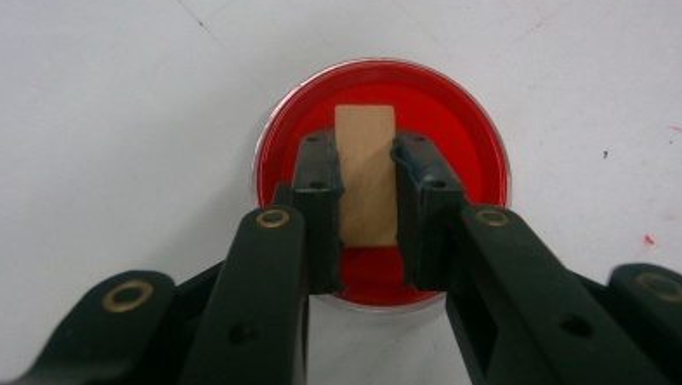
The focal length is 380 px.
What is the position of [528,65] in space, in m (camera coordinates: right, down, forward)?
(0.069, -0.047, 0.136)

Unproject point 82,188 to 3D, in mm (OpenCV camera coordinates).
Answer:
(-87, -1, 126)

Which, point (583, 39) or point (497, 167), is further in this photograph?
point (583, 39)

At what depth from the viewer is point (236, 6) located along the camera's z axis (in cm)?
13.9

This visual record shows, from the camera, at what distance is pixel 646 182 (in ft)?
0.424

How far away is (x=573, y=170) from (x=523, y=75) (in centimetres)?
3.8

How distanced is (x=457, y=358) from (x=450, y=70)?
3.86 inches

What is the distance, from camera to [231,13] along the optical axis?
138mm

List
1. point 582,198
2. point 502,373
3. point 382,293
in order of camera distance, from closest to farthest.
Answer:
point 502,373 → point 382,293 → point 582,198

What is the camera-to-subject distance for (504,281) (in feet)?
0.198

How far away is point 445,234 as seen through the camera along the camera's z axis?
83 mm

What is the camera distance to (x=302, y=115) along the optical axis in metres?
0.118

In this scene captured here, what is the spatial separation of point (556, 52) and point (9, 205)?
0.650 ft

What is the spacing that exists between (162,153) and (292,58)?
5.6 centimetres

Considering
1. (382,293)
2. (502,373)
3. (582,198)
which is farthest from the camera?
(582,198)

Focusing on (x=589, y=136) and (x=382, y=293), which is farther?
(x=589, y=136)

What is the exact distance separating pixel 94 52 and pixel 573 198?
17.7cm

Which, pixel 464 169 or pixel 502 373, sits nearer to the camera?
pixel 502 373

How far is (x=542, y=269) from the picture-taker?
0.063 m

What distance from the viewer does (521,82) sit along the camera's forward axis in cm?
13.5

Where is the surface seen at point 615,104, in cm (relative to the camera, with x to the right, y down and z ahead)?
(9.9, -3.2, 13.4)

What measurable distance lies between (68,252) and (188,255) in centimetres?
3.9

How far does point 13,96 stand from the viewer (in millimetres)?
132
